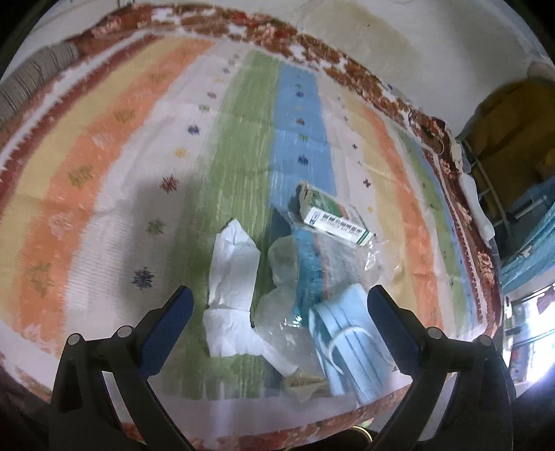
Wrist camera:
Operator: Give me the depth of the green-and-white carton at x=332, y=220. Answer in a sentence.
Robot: From the lens, the green-and-white carton at x=332, y=220 is about 10.5 inches away.
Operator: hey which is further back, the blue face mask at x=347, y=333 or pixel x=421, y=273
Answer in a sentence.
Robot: Depth comparison of the blue face mask at x=347, y=333 and pixel x=421, y=273: the farther is pixel x=421, y=273.
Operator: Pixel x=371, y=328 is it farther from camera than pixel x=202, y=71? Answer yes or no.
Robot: no
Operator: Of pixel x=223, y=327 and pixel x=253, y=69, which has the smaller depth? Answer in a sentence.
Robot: For pixel x=223, y=327 versus pixel x=253, y=69, closer to the camera is pixel x=223, y=327.
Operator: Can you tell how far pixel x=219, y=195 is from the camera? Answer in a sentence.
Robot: From the viewpoint of this photo, pixel x=219, y=195 is 10.2 inches away.
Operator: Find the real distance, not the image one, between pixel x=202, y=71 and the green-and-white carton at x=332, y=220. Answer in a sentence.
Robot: The distance separating pixel x=202, y=71 and the green-and-white carton at x=332, y=220 is roughly 17.1 inches.
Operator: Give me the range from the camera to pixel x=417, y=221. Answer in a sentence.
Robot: The camera is separated from pixel x=417, y=221 by 18.0 inches.
